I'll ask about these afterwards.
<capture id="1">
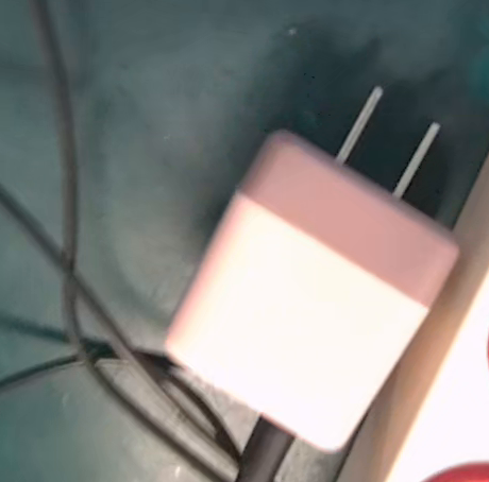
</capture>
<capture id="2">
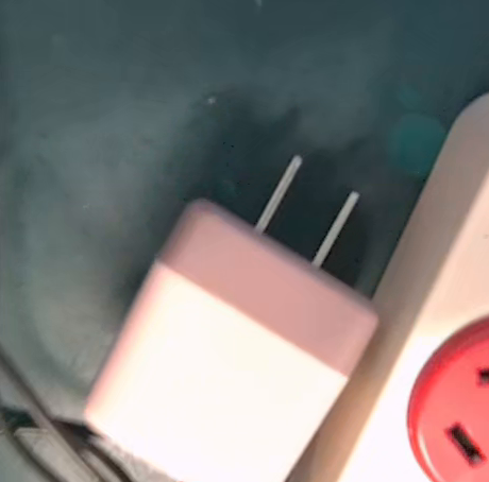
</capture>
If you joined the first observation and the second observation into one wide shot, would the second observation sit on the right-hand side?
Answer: Yes
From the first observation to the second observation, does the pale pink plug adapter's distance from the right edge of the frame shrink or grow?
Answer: Grow
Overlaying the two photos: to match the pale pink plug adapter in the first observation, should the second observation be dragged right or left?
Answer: Right
